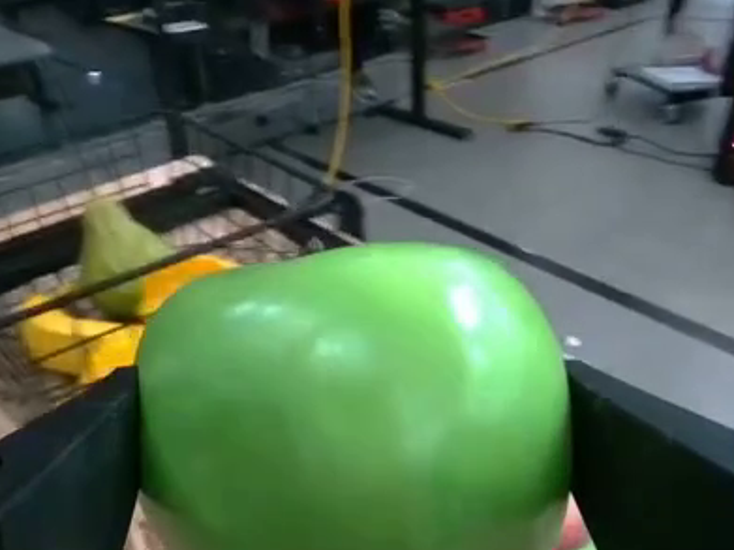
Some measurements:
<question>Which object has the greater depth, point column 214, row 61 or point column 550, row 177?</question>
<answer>point column 214, row 61</answer>
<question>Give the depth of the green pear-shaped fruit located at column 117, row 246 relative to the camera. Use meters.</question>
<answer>0.43 m</answer>
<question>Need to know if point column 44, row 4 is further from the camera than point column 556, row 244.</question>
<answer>yep</answer>
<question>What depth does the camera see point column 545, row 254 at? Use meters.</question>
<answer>2.17 m</answer>
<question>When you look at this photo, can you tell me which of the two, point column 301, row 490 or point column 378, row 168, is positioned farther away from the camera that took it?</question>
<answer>point column 378, row 168</answer>
